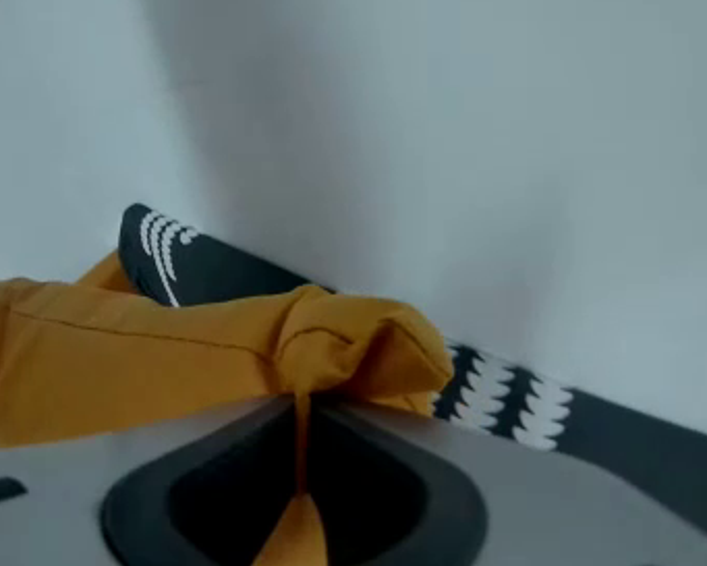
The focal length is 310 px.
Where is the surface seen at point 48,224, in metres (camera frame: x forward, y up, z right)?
(0.832, 0.192, -1.132)

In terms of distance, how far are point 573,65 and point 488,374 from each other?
11.59 inches

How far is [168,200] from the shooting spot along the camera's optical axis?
58.1 centimetres

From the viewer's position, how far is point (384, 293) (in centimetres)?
37.8

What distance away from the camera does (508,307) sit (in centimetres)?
28.0

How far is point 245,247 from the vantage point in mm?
514

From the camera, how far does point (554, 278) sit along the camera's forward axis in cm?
23.0

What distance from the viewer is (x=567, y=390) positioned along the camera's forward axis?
0.30 m

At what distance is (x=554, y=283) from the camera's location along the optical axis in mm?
233

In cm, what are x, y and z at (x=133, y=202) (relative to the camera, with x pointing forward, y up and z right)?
(73.1, 22.0, -61.6)

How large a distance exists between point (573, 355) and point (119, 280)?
1.05 metres

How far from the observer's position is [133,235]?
72.5 cm

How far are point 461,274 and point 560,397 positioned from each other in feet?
0.57

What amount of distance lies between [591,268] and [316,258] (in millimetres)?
301

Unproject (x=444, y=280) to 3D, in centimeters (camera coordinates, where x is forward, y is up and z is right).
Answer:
(30.4, 0.1, 8.8)

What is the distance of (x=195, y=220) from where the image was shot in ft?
1.86
